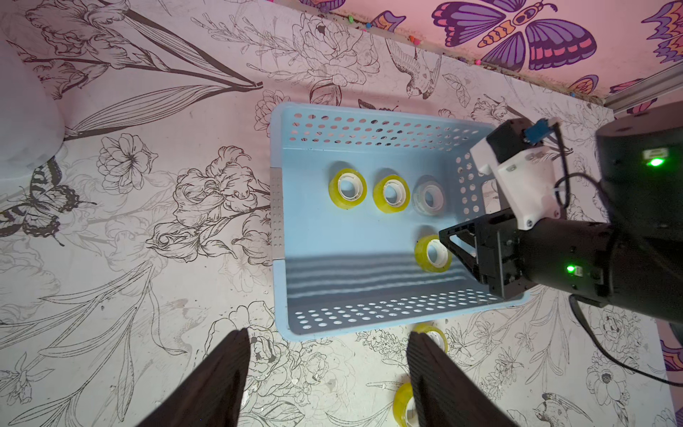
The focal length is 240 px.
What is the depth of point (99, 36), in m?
0.279
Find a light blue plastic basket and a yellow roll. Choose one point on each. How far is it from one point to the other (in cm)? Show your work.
Light blue plastic basket: pixel (352, 283), depth ≈ 30.7 cm
Yellow roll: pixel (347, 175), depth ≈ 31.7 cm
Offset in the image plane ≈ 13.1 cm
Depth offset = 31.7 − 30.7 = 1.0 cm
Total distance = √(offset in the image plane² + depth offset²) = √(13.1² + 1.0²) = 13.1 cm
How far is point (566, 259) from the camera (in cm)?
18.3
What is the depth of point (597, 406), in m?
0.381
